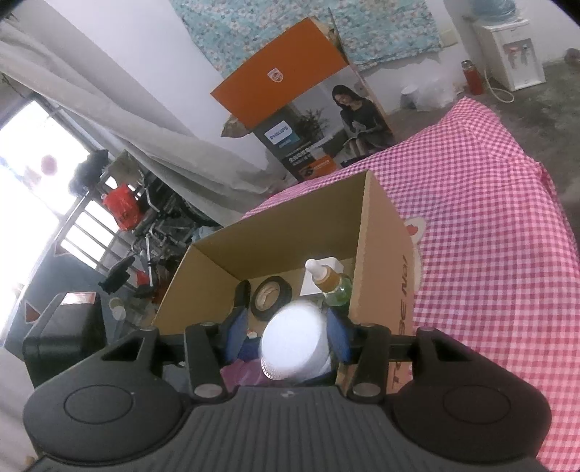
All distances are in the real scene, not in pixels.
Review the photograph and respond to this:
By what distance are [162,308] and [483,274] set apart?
0.390m

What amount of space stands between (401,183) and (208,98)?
1.300 m

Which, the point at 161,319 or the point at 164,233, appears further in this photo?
the point at 164,233

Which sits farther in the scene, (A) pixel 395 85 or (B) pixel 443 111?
(A) pixel 395 85

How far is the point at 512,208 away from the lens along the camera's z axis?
0.200 m

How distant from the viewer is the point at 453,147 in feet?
0.969

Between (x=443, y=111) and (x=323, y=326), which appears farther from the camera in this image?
(x=443, y=111)

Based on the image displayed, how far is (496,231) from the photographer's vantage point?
8.08 inches

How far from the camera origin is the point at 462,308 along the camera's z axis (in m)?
0.199

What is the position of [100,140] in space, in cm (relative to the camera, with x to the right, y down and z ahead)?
(-179.1, -102.3, 198.0)

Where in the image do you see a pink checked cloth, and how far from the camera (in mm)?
[489,218], 218 mm

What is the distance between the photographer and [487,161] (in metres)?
0.249

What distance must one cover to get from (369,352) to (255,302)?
30.9 centimetres

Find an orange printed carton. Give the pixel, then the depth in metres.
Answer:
(290, 91), 0.784 metres

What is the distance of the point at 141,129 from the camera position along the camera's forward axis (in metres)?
0.992

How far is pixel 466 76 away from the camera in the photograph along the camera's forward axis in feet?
2.965

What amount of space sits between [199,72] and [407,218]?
147.9 cm

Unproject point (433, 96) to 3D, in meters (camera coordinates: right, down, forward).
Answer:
(0.758, -0.783, 1.094)

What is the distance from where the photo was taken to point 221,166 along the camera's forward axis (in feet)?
3.979
